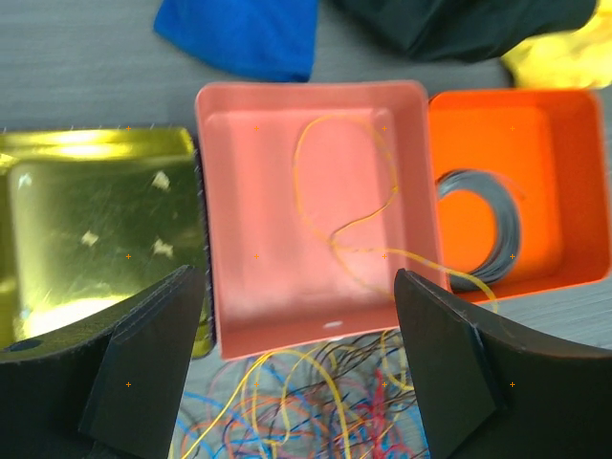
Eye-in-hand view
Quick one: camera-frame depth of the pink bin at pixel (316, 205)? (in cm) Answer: 34.4 centimeters
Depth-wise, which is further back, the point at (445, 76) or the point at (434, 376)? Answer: the point at (445, 76)
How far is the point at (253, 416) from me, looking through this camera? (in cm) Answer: 33.0 centimeters
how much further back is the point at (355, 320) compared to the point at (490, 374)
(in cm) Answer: 24.6 centimeters
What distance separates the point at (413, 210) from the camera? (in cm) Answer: 34.0 centimeters
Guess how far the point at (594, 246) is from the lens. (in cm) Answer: 36.6 centimeters
